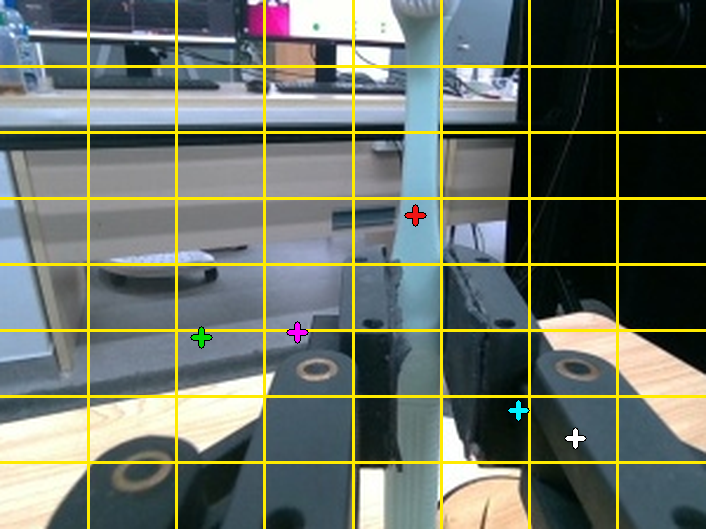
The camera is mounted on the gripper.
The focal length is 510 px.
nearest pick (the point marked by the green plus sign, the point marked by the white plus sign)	The point marked by the white plus sign.
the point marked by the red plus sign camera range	0.1 metres.
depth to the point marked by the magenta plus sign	1.7 metres.
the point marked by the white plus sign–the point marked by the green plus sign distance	1.7 metres.
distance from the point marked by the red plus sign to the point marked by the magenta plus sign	1.6 metres.
